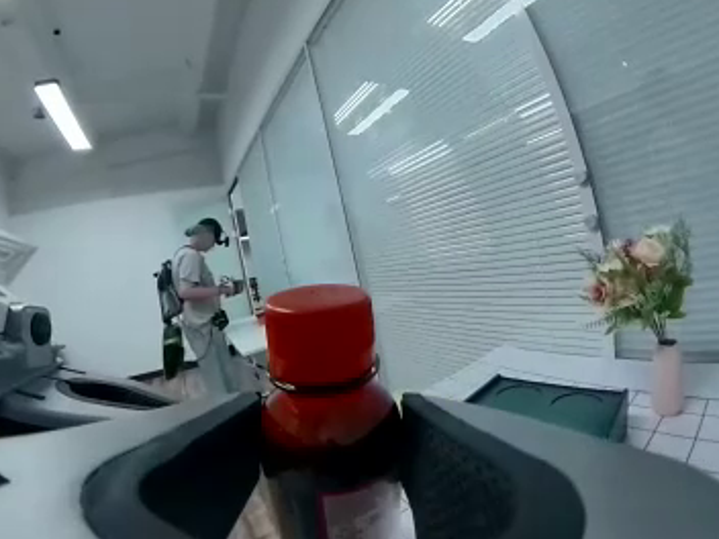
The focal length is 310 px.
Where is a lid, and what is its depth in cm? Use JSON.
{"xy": [319, 329], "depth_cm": 7.8}
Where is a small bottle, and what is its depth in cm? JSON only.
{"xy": [333, 433], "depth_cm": 7.9}
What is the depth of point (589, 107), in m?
0.56
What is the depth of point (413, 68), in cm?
103.6
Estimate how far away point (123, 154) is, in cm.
400.0
